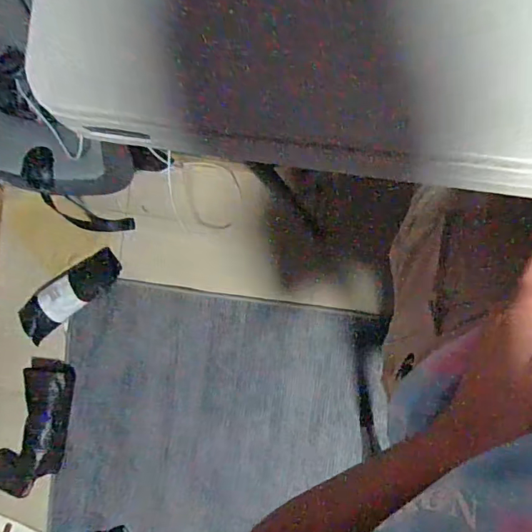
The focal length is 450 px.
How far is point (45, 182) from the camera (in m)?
1.01
